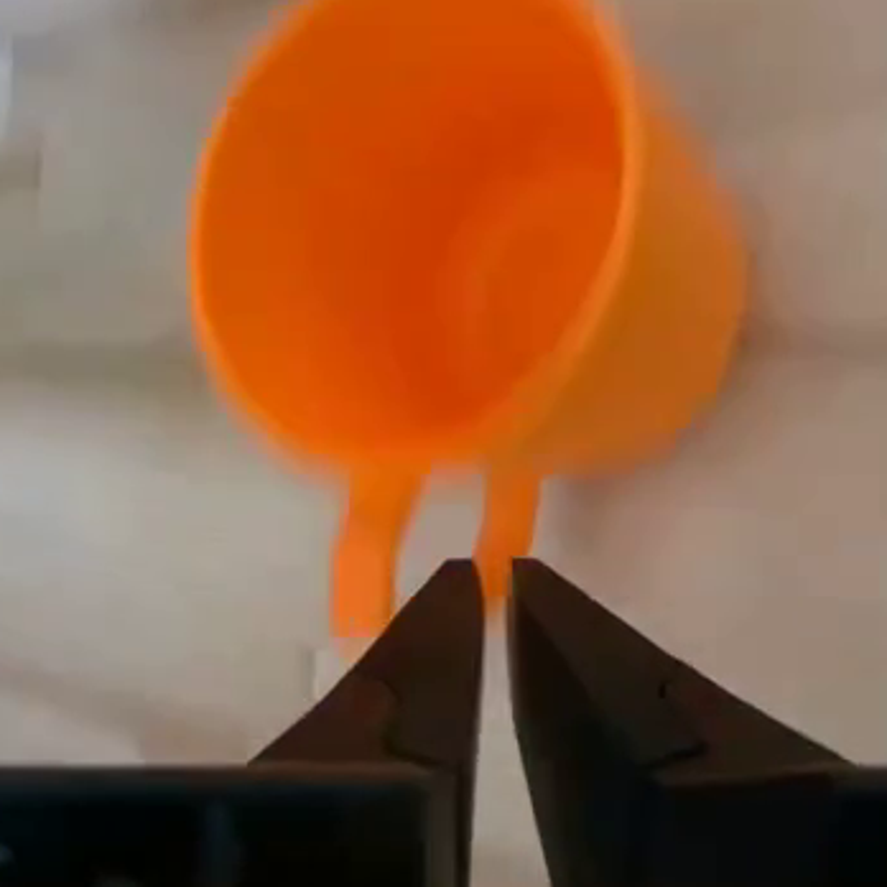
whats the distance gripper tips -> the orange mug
about 114 millimeters
